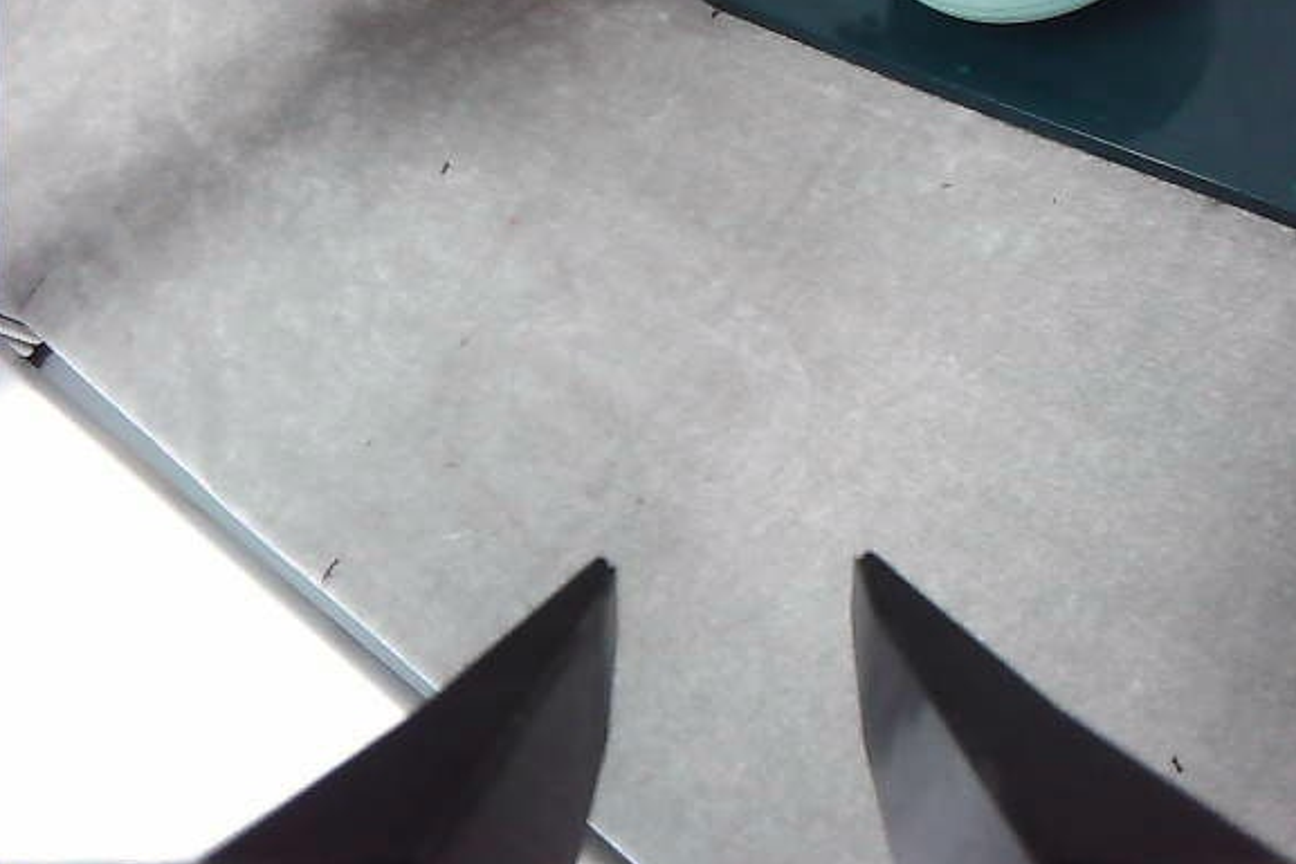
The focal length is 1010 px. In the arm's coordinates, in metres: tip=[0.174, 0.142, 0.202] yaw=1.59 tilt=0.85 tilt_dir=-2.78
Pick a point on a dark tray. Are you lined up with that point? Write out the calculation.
Dark tray: at (1254, 75)
Spot straight below the gripper: (965, 707)
Offset right in the image ≈ 0.103 m
Offset up in the image ≈ 0.178 m
Image right, in the arm's axes = (cos(yaw), sin(yaw)) = (cos(1.59), sin(1.59)) = (-0.019, 1.000)
Image up, in the arm's axes = (-sin(yaw), cos(yaw)) = (-1.000, -0.019)
Move = offset right · image right + offset up · image up = 0.103 · (-0.019, 1.000) + 0.178 · (-1.000, -0.019) = (-0.180, 0.100) m
New position = tip + move = (0.174, 0.142) + (-0.180, 0.100) = (-0.006, 0.242) m
Distance to move = √((-0.180)² + 0.100²) = 0.206 m
Lined up (within 0.02 m)? 0.206 ≥ 0.02, so no
